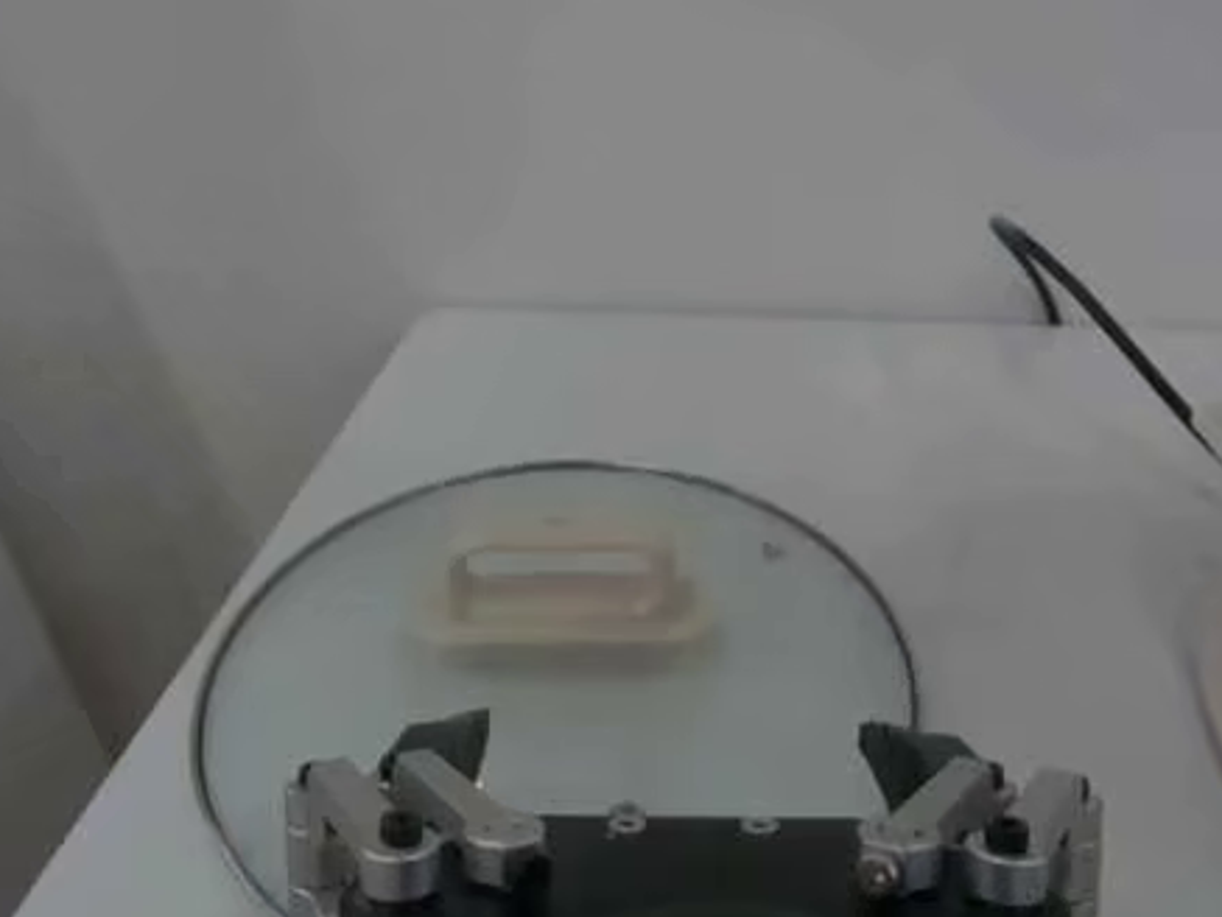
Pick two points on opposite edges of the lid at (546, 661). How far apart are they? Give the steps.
Real size ≈ 28.0 cm
Edge pixels: (198, 716), (889, 608)
Size in the image = √((889 − 198)² + (716 − 608)²) = 699 px
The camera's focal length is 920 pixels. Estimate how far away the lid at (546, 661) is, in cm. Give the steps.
Distance = focal length × real size ÷ size in the image = 920 × 28.0 ÷ 699 = 36.9 cm
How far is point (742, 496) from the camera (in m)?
0.459
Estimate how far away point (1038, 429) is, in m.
0.525
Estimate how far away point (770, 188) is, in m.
0.601
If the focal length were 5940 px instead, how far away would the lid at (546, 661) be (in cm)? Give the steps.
Distance = focal length × real size ÷ size in the image = 5940 × 28.0 ÷ 699 = 237.9 cm
